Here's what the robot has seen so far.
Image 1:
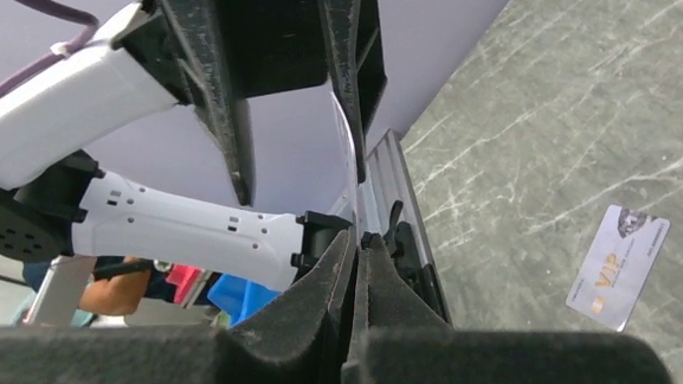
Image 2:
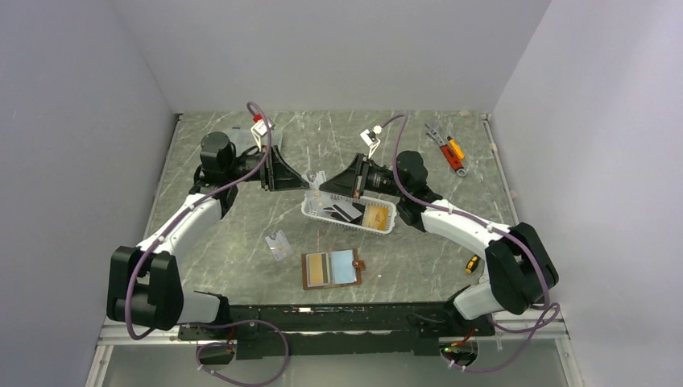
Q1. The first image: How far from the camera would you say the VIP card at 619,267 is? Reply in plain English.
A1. Depth: 37.2 centimeters.

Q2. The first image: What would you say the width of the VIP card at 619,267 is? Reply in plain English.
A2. It measures about 4.8 centimeters.

